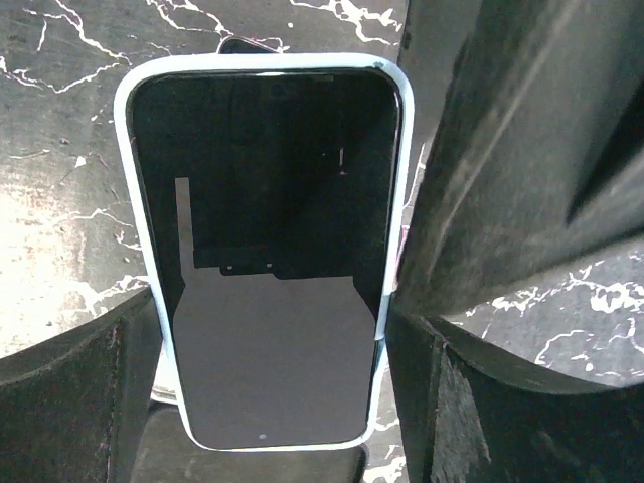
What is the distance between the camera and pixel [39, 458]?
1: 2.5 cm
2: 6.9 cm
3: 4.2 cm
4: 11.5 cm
2
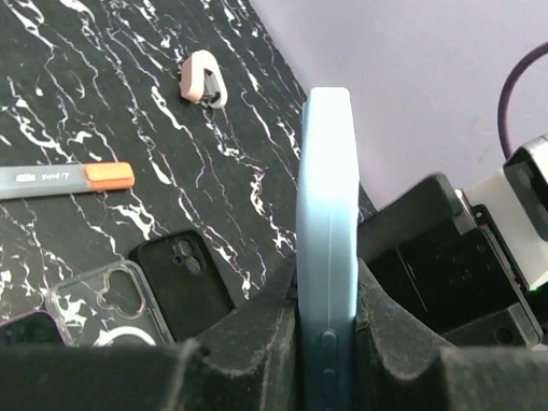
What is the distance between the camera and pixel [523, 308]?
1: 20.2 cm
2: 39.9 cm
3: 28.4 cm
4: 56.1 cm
1
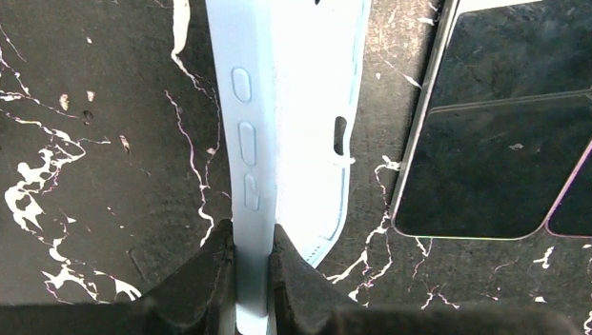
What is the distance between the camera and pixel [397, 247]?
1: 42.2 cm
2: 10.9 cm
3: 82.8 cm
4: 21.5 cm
4
